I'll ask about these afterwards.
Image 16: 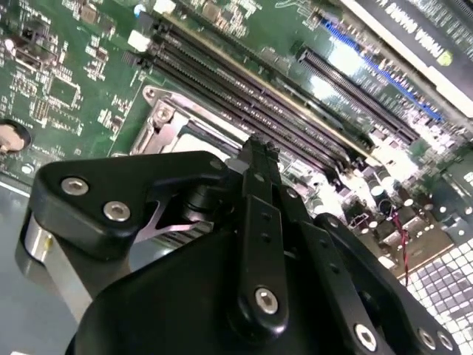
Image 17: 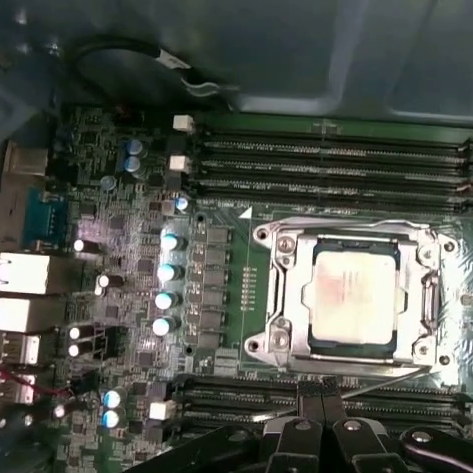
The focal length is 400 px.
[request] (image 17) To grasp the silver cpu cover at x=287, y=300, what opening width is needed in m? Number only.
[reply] 0.083
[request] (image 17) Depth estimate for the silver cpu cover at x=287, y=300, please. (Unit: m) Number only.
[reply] 0.192
